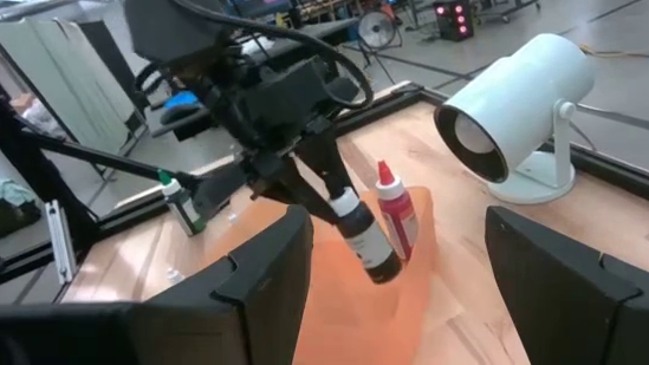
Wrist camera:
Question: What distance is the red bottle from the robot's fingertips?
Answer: 28 centimetres

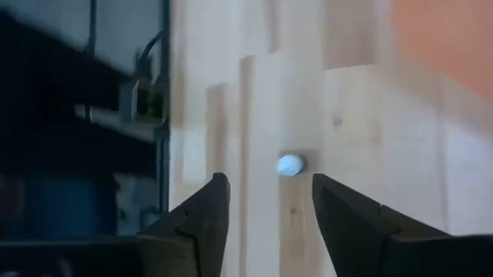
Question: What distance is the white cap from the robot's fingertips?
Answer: 9 centimetres

